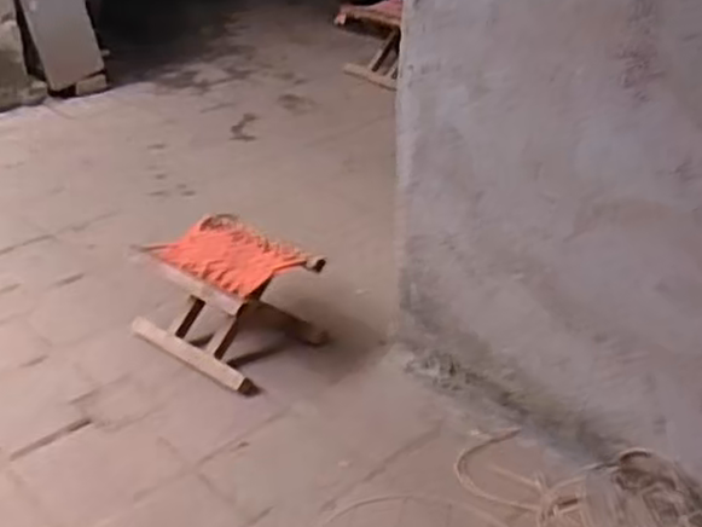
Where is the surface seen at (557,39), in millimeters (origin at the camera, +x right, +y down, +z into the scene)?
(266, -289, 1153)

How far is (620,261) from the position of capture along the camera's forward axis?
4.006 ft

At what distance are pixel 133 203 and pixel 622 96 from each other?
1.313m

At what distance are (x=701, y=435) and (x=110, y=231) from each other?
4.200 ft

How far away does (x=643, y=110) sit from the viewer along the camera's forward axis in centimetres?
110.6

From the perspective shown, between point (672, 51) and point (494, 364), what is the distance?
66.2 cm

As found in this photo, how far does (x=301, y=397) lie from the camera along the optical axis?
151.8cm

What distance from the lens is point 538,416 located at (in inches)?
57.61

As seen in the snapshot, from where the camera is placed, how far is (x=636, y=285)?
121.8 centimetres

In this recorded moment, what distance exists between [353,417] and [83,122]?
162.9 cm

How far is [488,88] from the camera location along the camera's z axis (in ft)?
4.140

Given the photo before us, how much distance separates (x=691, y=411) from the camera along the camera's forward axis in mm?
1235

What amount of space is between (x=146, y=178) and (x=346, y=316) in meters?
0.842

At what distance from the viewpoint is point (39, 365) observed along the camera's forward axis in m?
1.608

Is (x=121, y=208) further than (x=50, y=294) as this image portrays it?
Yes

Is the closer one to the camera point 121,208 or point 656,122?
point 656,122

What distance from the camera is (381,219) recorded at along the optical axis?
1.933 meters

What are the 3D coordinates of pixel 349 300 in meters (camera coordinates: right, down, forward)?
(-0.002, 0.071, 1.712)

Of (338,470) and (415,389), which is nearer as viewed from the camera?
(338,470)

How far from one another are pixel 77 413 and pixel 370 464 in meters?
0.509

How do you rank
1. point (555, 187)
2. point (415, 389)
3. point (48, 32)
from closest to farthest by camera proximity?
point (555, 187) < point (415, 389) < point (48, 32)

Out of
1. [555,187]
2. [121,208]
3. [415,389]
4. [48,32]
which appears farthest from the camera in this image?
[48,32]

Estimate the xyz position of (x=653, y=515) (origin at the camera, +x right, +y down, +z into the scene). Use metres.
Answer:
(0.435, 0.363, 1.289)
